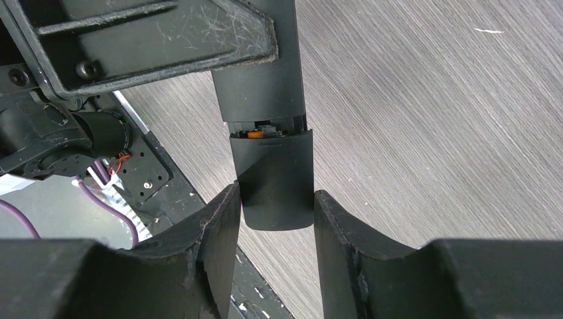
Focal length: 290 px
which farther pixel x=178, y=111 vs pixel x=262, y=155 ... pixel x=178, y=111
camera range to pixel x=158, y=213 (millimeters) ... 406
sensor-to-pixel x=277, y=28 distance (millimeters) ... 110
pixel x=251, y=104 camera depth (millimeters) ... 124
depth at pixel x=170, y=101 (millimeters) ... 375
